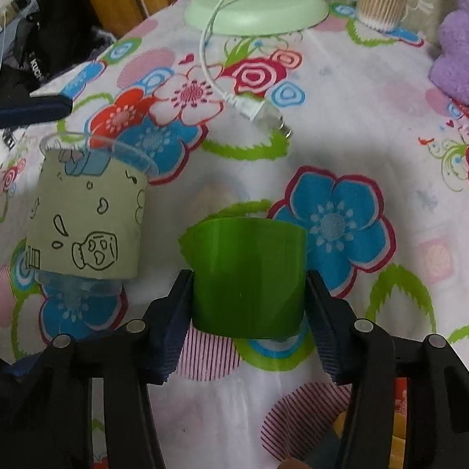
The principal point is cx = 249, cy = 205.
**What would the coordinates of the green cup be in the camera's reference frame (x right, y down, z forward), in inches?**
(0.0, 0.8, 3.8)

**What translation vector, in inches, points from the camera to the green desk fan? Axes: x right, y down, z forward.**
(0.6, -8.6, 8.2)

